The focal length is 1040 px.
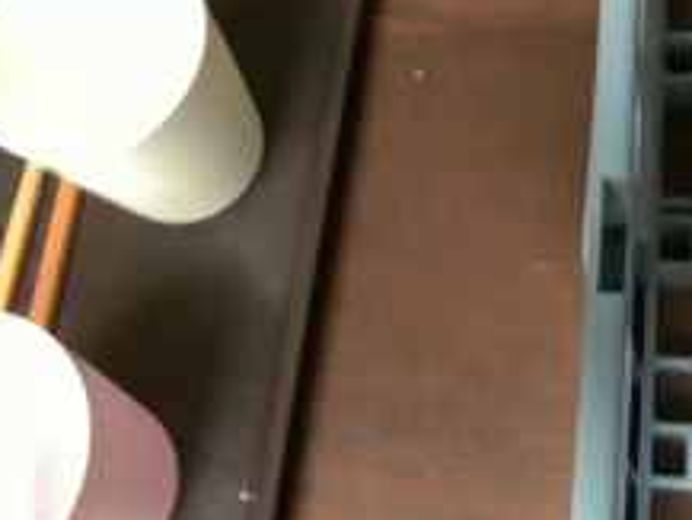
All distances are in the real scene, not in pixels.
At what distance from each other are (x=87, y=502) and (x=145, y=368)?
9.1 cm

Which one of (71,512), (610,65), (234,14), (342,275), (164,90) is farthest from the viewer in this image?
(234,14)

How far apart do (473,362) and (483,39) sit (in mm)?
121

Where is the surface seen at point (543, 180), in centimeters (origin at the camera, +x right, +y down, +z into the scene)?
(6.9, -2.8, 35.5)

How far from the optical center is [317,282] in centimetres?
36.5

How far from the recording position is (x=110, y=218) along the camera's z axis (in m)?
0.392

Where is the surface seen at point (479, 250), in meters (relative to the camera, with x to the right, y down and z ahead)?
(0.047, -0.003, 0.353)

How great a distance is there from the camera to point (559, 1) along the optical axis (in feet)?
1.227

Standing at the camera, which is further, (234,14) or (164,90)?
(234,14)

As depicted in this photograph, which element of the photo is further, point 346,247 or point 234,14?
point 234,14

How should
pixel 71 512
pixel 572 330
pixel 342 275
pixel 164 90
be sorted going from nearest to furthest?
1. pixel 71 512
2. pixel 164 90
3. pixel 572 330
4. pixel 342 275

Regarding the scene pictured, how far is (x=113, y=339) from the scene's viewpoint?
376 mm

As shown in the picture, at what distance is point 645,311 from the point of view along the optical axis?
0.312 m

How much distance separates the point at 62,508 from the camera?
0.901 ft

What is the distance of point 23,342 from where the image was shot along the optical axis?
0.937 feet

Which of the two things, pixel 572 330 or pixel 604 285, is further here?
pixel 572 330

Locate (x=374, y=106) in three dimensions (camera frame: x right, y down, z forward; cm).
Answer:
(1.2, -5.6, 38.1)

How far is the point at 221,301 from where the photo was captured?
0.370 m

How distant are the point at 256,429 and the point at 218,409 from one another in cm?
1.5

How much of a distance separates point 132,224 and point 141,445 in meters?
0.097

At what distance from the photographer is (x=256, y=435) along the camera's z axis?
35.1 centimetres

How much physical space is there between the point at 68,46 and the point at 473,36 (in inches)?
5.65

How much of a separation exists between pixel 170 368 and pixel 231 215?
2.27 inches
